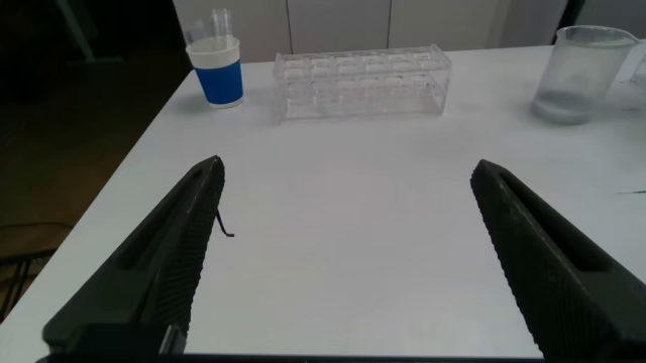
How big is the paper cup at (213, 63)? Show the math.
Actual size ≈ 10.1 cm
Edge pixels: (211, 39), (217, 107)
Size in pixels = √((217 − 211)² + (107 − 39)²) = 68 px
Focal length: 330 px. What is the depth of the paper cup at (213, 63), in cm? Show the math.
Distance = focal length × actual size / size in pixels = 330 × 10.1 / 68 = 49.0 cm
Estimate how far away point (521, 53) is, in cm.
61.6
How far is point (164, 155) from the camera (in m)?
0.43
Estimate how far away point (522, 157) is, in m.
0.38
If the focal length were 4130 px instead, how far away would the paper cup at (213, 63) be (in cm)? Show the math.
Distance = focal length × actual size / size in pixels = 4130 × 10.1 / 68 = 613.4 cm
